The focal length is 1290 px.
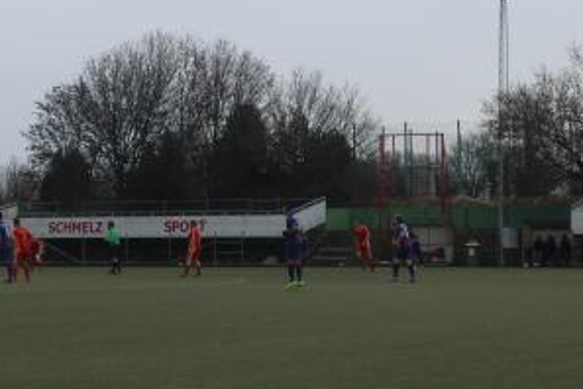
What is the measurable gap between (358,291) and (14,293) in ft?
24.5

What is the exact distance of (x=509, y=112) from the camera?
6596cm

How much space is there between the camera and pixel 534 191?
67.0 metres

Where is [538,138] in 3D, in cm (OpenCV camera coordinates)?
(1283, -288, 6597)

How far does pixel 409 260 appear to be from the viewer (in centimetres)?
3534

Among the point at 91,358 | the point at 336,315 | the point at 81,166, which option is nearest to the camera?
the point at 91,358

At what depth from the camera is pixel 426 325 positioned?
18092 mm

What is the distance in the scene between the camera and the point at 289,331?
55.9 feet

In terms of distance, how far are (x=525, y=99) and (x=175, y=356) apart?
54.8 m

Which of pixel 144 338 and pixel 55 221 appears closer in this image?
pixel 144 338

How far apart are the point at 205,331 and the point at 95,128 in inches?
2543

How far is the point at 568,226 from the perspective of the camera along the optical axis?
56446 mm

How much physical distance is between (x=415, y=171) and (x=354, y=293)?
36.8m

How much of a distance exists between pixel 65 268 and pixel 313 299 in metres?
31.5

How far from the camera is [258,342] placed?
15350 millimetres

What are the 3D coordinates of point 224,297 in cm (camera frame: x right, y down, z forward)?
(-133, 207, 2636)

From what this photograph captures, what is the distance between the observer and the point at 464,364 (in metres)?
12.7

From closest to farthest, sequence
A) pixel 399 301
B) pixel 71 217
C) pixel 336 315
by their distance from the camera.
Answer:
pixel 336 315
pixel 399 301
pixel 71 217

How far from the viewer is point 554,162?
217ft

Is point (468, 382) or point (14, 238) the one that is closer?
point (468, 382)

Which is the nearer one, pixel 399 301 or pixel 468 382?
pixel 468 382

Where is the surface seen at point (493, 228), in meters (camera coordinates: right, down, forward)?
(9.06, 1.56, 57.35)

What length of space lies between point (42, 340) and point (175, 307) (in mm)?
6946
